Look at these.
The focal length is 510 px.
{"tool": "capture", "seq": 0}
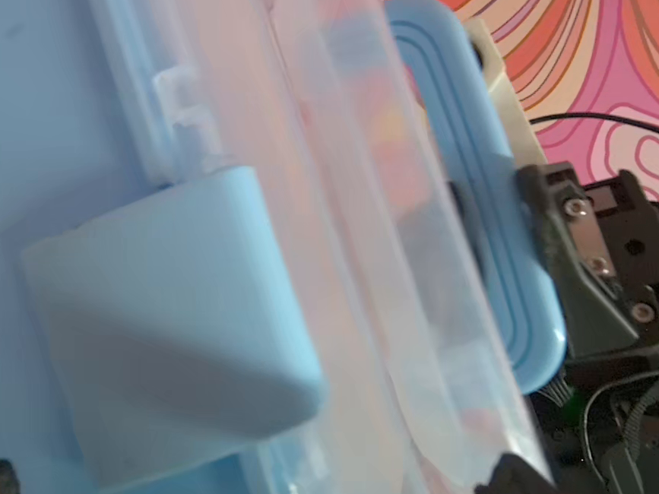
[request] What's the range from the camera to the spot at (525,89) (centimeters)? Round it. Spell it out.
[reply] Sixty-nine centimetres
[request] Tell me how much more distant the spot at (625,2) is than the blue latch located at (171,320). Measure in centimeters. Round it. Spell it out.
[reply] Fifty-seven centimetres
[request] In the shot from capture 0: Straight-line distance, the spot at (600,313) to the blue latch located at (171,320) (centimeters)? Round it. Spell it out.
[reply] Fourteen centimetres
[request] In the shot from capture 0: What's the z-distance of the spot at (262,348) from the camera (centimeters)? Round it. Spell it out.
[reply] Nine centimetres
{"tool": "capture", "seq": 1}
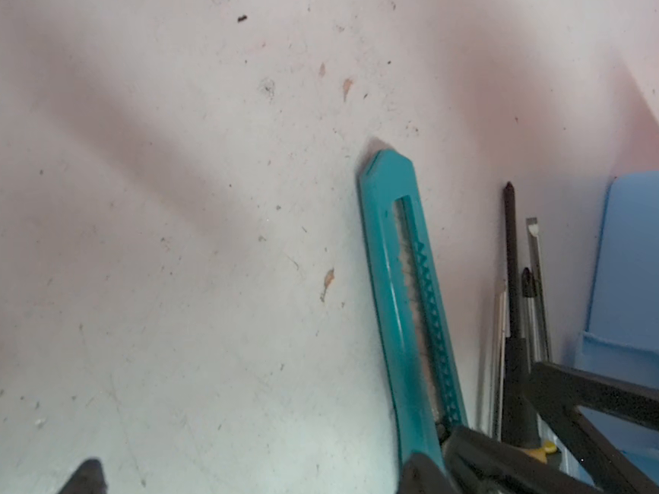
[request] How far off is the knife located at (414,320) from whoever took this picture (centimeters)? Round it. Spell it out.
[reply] Twenty centimetres
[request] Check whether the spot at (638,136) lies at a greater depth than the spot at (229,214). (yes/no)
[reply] Yes
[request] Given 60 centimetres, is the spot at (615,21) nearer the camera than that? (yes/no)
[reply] Yes
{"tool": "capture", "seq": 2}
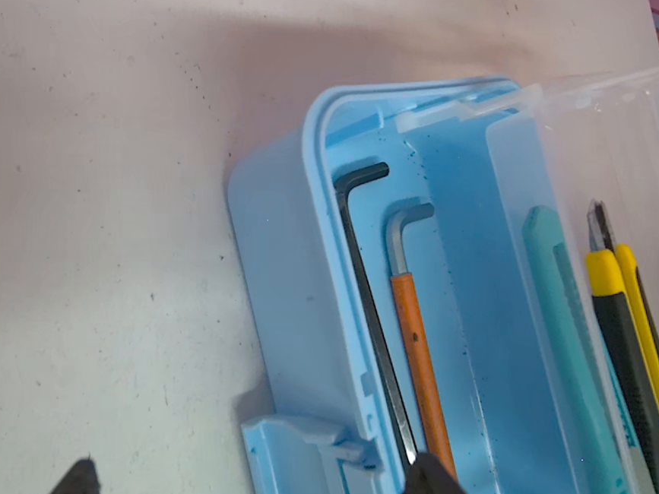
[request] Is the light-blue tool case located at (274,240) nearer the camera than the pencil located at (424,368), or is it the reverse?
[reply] The light-blue tool case
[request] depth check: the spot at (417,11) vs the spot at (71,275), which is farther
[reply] The spot at (417,11)
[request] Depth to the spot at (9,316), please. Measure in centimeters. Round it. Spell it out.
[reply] Sixteen centimetres
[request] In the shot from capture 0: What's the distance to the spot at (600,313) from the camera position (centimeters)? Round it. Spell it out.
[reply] Eighteen centimetres
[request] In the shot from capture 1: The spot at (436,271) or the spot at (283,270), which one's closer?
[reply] The spot at (283,270)
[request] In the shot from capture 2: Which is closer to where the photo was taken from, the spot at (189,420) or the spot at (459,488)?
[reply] The spot at (459,488)
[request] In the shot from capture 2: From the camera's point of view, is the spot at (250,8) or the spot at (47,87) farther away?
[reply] The spot at (250,8)
